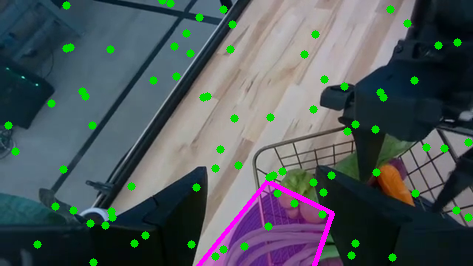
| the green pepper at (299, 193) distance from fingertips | 8.6 inches |
